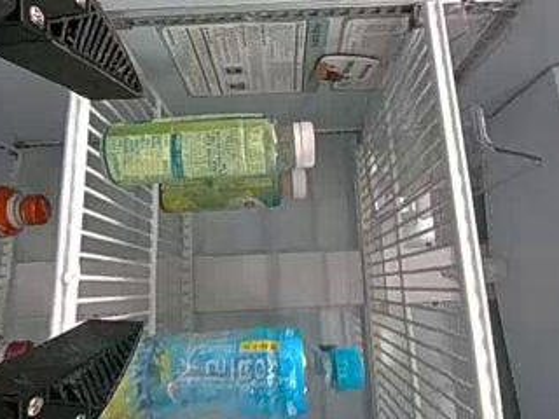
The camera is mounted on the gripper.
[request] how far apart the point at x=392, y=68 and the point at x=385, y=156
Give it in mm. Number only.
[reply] 103
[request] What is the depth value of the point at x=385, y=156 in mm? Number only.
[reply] 468
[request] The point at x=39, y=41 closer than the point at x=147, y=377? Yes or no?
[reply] yes
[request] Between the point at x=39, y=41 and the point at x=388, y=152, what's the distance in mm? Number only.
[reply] 386
